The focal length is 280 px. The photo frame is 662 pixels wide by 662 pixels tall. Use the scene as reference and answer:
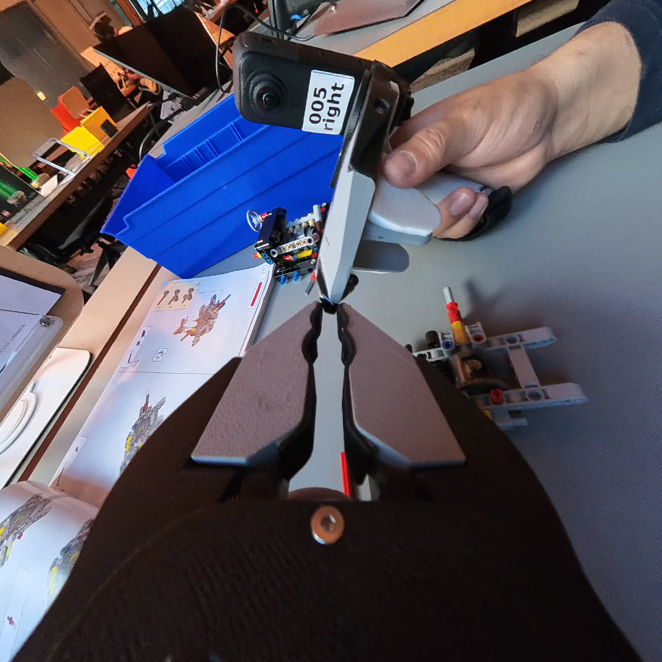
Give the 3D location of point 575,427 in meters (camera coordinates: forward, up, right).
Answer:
(0.137, -0.047, 0.120)

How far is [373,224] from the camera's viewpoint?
14.5 centimetres

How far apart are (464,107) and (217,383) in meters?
0.194

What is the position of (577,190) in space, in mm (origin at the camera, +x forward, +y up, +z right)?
(203, 102, 180)

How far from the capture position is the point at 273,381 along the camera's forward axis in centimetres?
8.6

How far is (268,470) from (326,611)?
0.031m

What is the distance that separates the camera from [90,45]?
4.688m

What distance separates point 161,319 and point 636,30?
466 millimetres

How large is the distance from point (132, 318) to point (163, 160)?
0.252 meters

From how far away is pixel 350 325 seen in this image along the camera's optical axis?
0.113 meters

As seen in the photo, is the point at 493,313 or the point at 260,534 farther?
the point at 493,313

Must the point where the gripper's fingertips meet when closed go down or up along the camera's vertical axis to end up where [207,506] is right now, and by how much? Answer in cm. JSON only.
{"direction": "down", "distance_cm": 5.0}

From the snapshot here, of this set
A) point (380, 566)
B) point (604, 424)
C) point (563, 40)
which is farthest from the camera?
point (563, 40)

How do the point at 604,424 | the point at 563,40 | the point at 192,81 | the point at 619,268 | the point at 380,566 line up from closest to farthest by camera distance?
the point at 380,566, the point at 604,424, the point at 619,268, the point at 563,40, the point at 192,81

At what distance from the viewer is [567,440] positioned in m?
0.135

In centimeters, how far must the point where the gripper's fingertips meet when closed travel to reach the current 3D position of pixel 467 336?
8.6

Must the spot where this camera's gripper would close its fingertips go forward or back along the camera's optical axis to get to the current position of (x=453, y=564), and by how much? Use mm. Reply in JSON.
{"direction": "back", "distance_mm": 107}

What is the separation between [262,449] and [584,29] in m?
0.316

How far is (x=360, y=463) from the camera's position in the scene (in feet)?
0.250

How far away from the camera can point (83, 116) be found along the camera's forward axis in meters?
3.552

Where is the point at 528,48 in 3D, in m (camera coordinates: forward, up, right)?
(0.323, 0.329, 0.229)

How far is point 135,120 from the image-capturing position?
1602 mm

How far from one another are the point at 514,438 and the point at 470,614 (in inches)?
5.09

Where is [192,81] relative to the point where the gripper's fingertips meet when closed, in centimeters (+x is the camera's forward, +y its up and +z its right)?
(46.8, 54.3, -31.0)

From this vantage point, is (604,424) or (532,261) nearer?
(604,424)

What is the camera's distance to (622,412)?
132mm
